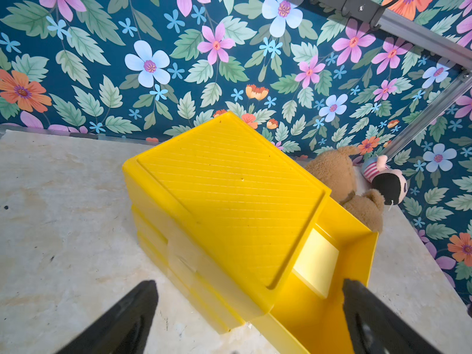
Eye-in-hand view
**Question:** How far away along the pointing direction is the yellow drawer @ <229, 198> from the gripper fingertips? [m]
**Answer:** 0.132 m

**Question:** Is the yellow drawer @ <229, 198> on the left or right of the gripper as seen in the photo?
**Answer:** left

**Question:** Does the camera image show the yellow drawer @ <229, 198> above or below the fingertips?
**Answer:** above

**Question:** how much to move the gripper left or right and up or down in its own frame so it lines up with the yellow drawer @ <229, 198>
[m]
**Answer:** left by 0.027 m and down by 0.035 m

